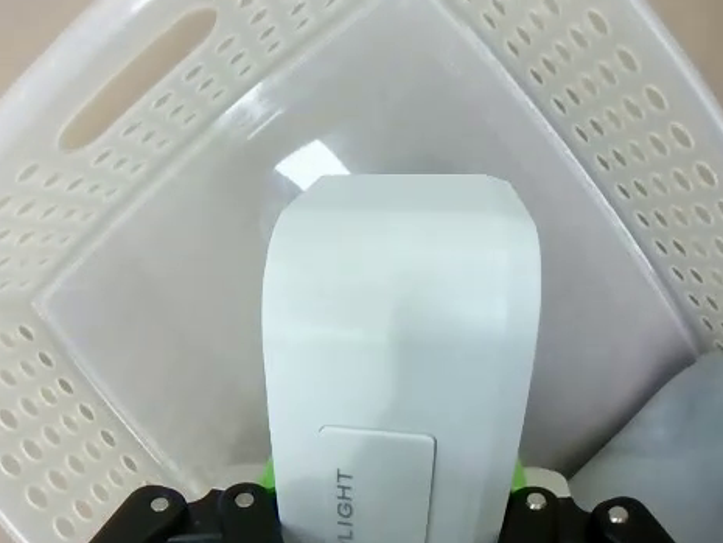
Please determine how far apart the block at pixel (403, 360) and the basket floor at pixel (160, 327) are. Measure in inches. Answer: 5 inches.
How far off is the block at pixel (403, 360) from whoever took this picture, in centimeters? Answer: 9 centimeters.
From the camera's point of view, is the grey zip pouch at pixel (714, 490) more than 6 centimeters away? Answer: Yes.
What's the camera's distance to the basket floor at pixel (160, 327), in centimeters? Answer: 19 centimeters.
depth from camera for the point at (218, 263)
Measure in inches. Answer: 8 inches.
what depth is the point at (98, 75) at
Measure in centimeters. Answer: 12 centimeters.
